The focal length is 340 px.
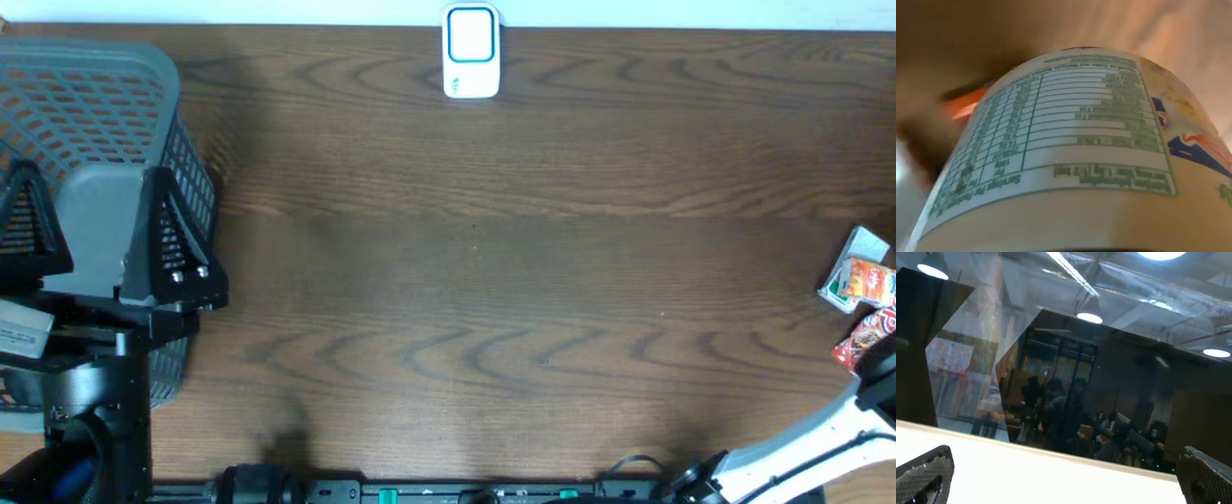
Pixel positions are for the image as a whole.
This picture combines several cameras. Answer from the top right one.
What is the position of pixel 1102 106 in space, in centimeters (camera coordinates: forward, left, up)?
(6.9, -0.8, 0.4)

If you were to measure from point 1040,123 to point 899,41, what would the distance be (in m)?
0.129

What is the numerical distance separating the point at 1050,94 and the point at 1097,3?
0.379 ft

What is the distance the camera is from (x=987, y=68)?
0.173m

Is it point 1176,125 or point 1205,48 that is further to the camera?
point 1205,48

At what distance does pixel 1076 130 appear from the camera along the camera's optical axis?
0.207 feet

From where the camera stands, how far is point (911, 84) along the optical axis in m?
0.170

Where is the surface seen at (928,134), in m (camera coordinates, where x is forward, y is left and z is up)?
(0.176, 0.069, -0.004)

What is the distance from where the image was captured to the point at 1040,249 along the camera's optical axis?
0.046 metres

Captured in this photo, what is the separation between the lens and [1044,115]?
0.069m

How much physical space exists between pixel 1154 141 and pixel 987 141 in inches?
1.32

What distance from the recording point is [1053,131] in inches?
2.52

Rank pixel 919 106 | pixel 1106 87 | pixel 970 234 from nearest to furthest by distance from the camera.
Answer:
pixel 970 234, pixel 1106 87, pixel 919 106

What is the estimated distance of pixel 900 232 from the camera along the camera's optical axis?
16.6 cm

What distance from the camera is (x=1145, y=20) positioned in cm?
17.8

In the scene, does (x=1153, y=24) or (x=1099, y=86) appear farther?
(x=1153, y=24)

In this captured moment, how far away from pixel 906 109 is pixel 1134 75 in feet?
0.428

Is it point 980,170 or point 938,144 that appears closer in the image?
point 980,170

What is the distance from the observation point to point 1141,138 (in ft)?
0.205

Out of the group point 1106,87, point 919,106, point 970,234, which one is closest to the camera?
point 970,234

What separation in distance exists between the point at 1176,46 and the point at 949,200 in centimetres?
15.6

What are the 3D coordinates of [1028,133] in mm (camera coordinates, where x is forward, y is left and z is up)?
(66, 7, -1)
